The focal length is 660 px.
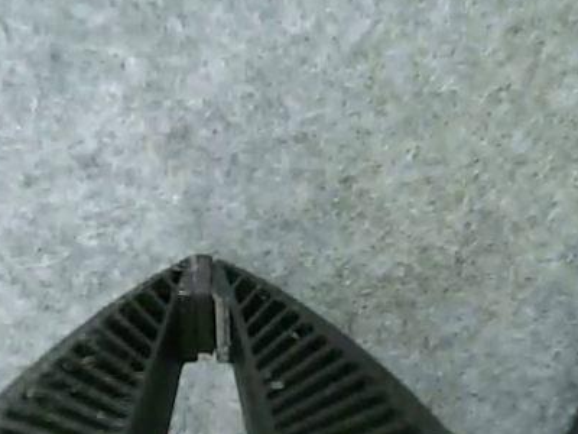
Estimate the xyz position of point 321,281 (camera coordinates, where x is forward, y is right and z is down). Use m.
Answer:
(0.135, 0.007, 0.013)

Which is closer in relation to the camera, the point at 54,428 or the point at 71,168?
the point at 54,428

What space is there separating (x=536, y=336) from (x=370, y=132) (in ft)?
0.19

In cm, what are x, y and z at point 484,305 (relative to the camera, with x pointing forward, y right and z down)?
(14.2, 4.1, 1.8)

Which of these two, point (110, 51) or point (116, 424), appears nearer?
point (116, 424)

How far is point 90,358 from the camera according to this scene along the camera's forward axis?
98 mm

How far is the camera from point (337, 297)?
0.14 meters

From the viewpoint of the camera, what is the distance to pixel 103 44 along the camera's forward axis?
0.12 metres

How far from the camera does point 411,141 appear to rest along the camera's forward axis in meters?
0.13

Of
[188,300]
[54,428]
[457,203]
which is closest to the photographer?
[54,428]

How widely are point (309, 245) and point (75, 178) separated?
0.156 feet

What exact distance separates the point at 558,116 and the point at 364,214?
4.3cm

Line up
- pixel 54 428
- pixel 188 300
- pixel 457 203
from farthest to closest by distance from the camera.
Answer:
pixel 457 203 > pixel 188 300 > pixel 54 428

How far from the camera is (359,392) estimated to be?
9.3 cm

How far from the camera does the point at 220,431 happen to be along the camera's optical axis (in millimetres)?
140

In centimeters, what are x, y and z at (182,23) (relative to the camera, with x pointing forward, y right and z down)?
(11.8, -1.9, -3.5)

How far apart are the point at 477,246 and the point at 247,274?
0.05 m

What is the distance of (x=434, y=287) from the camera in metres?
0.14

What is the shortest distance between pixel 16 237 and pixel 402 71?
0.263 feet

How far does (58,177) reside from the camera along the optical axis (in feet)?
0.40

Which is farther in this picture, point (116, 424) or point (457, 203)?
point (457, 203)

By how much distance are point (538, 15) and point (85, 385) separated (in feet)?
0.34

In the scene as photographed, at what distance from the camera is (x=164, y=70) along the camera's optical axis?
11.9 cm
